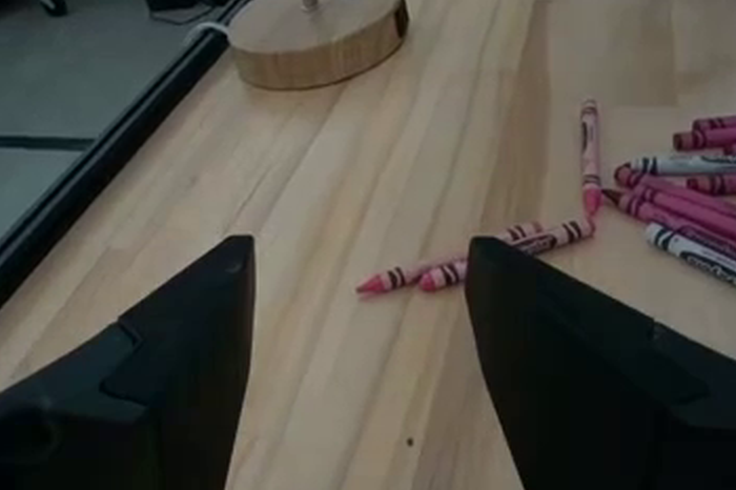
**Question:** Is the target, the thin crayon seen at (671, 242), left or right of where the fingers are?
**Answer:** Right.

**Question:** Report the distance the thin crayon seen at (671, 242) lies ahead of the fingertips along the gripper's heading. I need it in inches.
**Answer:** 6.6 in.

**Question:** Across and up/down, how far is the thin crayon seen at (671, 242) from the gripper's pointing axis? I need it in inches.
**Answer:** 5.8 in right, then 3.2 in down.

